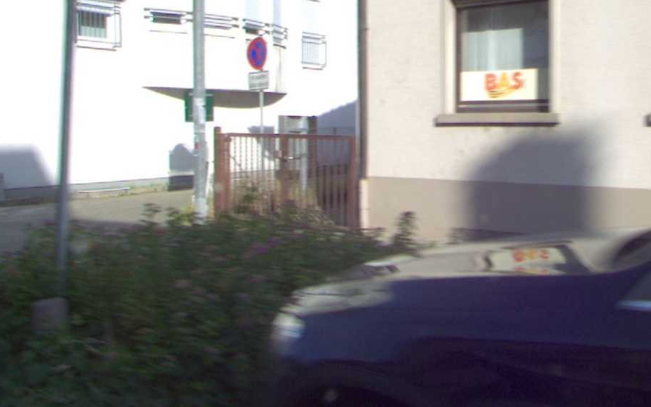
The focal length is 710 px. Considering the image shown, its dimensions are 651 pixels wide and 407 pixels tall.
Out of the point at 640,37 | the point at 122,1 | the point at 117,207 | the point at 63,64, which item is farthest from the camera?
the point at 63,64

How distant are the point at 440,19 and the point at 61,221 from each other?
756 cm

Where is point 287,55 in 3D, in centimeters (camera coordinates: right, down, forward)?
(-111, -440, 2191)

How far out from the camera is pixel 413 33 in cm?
888

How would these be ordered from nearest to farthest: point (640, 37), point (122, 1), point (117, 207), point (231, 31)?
point (122, 1), point (640, 37), point (117, 207), point (231, 31)

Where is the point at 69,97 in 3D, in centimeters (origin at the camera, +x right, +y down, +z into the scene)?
(-571, -235, 1702)

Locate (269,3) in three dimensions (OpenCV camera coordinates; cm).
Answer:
(-157, -555, 2049)

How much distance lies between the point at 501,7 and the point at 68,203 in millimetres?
10671

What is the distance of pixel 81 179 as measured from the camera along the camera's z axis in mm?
17399

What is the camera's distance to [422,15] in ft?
28.7

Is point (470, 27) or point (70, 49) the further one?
point (70, 49)

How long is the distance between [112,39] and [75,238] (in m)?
8.29

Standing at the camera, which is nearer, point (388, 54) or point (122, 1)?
point (122, 1)

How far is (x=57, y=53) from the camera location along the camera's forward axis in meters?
16.7

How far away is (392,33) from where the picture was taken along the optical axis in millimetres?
9098

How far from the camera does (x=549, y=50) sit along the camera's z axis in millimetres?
8131

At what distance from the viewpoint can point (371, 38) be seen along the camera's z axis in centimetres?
930

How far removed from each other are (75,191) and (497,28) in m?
11.4

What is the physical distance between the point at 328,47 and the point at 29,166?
10.2 m

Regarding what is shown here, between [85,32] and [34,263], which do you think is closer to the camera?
[34,263]

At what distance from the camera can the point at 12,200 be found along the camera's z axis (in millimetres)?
15783

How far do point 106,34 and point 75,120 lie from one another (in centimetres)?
214

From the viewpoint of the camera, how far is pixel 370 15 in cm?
929
